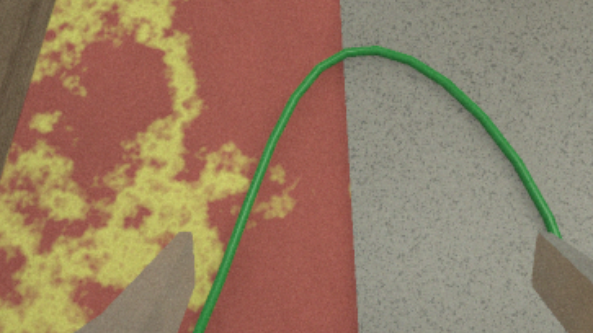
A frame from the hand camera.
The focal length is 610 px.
- What's the distance to the point at (200,319) from the camera position (cm)? No need to be exact. Reply in plain English.
- Along the camera's viewing axis, the point at (200,319) is 22 centimeters out.
- Camera distance of the point at (494,13) (cm)? No need to be exact. Reply in plain English.
- Relative to the camera, the point at (494,13) sits at a depth of 26 centimeters.
- What is the true 3D distance from the point at (180,80) to the point at (378,150) (cm)? No need to be exact. Reply in plain English.
- The real-world distance between the point at (180,80) and the point at (378,150) is approximately 9 centimeters.
- How much distance separates the camera from the point at (378,150) (cm)? No need to be exact. Reply in plain English.
- The estimated depth of the point at (378,150) from the camera is 24 centimeters.
- What's the camera's distance to the point at (4,111) (cm)? No need to be exact. Reply in plain English.
- The point at (4,111) has a depth from the camera of 120 centimeters.
- Say the depth of the point at (180,80). In cm, please. No need to be exact. Reply in plain English.
- Measured from the camera, the point at (180,80) is 26 centimeters away.
- How far back from the lens is the point at (250,51) (cm)? No need to be exact. Reply in plain English.
- The image puts the point at (250,51) at a depth of 27 centimeters.
- Estimate the distance from the camera to the point at (265,224). In cm, please. No need to be exact. Reply in plain English.
- From the viewpoint of this photo, the point at (265,224) is 24 centimeters away.
